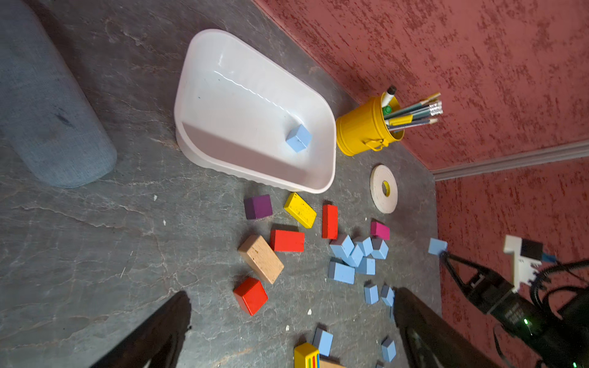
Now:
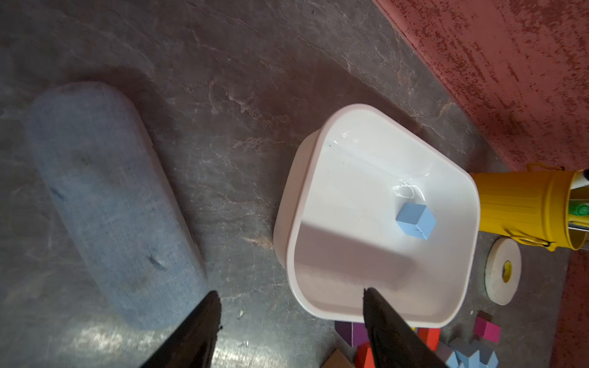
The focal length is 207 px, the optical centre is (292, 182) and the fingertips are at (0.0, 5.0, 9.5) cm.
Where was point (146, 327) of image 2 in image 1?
[60, 178]
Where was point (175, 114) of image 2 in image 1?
[74, 37]
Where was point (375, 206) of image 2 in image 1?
[267, 129]
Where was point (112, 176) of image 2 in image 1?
[18, 50]
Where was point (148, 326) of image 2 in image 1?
[62, 177]
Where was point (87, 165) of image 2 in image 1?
out of view
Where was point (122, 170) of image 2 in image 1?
[27, 47]
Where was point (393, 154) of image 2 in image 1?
[266, 82]
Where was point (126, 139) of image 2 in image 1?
[29, 27]
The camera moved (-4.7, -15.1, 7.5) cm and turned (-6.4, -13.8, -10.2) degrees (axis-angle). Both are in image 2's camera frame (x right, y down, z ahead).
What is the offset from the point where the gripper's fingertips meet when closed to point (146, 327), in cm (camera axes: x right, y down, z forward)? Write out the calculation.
In image 1: (60, 178)
Lens distortion: small
With the camera's turn undone = (60, 178) rotated by (6.4, 13.8, 10.2) degrees = (152, 128)
Disparity in y = 128 - 327 = -199 px
Pixels from centre = 128 - 182 = -54 px
Depth = (focal length * move down - pixels from centre * move ahead) / disparity = (207 * (-15.1) - (-54) * 7.5) / (-199) = (-3125.7 - (-405)) / (-199) = -2720.7 / (-199) = 13.7 cm
Right of the camera: about -9.7 cm
Down from the camera: about 9.0 cm
From the fingertips = (right, down, depth) - fingertips = (-9.7, 9.0, 13.7) - (0.0, 5.0, 9.5) = (-9.7, 4.0, 4.2) cm
Between the fingers? no
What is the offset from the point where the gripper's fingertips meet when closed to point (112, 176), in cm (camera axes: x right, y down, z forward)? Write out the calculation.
In image 1: (18, 50)
Lens distortion: small
With the camera's turn undone = (18, 50) rotated by (6.4, 13.8, 10.2) degrees = (132, 14)
Disparity in y = 14 - 176 = -162 px
Pixels from centre = 14 - 182 = -168 px
Depth = (focal length * move down - pixels from centre * move ahead) / disparity = (207 * (-15.1) - (-168) * 7.5) / (-162) = (-3125.7 - (-1260)) / (-162) = -1865.7 / (-162) = 11.5 cm
Right of the camera = (x - centre x) * depth / focal length = (112 - 292) * 11.5 / 207 = -10.0 cm
Down from the camera = (y - centre y) * depth / focal length = (176 - 182) * 11.5 / 207 = -0.3 cm
From the fingertips = (right, down, depth) - fingertips = (-10.0, -0.3, 11.5) - (0.0, 5.0, 9.5) = (-10.0, -5.3, 2.0) cm
Between the fingers? no
